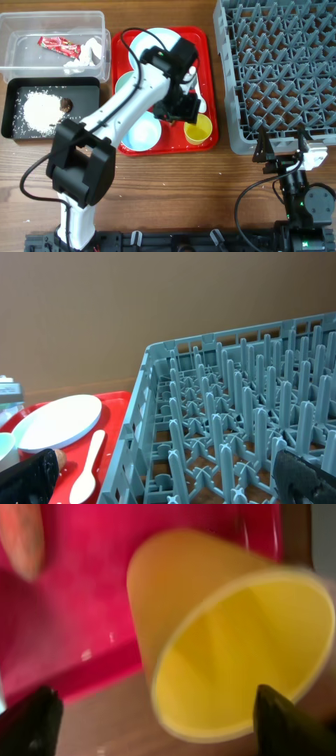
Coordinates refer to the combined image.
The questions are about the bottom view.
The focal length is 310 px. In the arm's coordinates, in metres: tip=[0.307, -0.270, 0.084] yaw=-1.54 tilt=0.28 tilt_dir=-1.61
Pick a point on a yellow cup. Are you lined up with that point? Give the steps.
Yellow cup: pixel (234, 643)
Going straight down, the gripper lands at: (137, 654)
Gap right in the picture ≈ 0.051 m
Gap up in the picture ≈ -0.018 m (as if seen from straight overhead; perspective puts the point's pixel above the landing spot)
Picture right, in the arm's axes = (cos(yaw), sin(yaw)) = (cos(-1.54), sin(-1.54)) = (0.031, -1.000)
Picture up, in the arm's axes = (-sin(yaw), cos(yaw)) = (1.000, 0.031)
Move = gap right · picture right + gap up · picture up = 0.051 · (0.031, -1.000) + (-0.018) · (1.000, 0.031) = (-0.016, -0.052) m
New position = tip + move = (0.307, -0.270) + (-0.016, -0.052) = (0.291, -0.322) m
Distance to move = √((-0.016)² + (-0.052)²) = 0.054 m
Lined up (within 0.02 m)? 0.054 ≥ 0.02, so no
